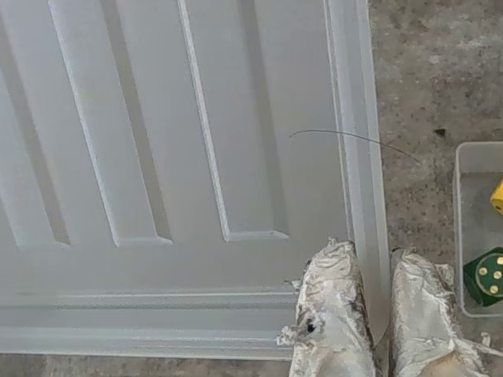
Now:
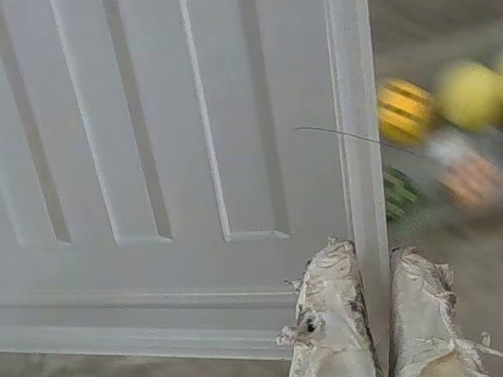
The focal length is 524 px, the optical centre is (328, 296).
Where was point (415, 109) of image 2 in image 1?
out of view
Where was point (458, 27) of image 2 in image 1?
out of view
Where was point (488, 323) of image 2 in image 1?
out of view
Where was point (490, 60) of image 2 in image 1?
out of view
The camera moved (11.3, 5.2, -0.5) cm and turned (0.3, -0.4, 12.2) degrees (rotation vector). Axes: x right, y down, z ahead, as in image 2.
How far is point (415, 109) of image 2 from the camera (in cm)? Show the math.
Same point in image 1: out of view, so can't triangulate
Estimated depth ≈ 56.4 cm
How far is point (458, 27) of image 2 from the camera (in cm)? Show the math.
Same point in image 1: out of view, so can't triangulate
Estimated depth ≈ 62.0 cm
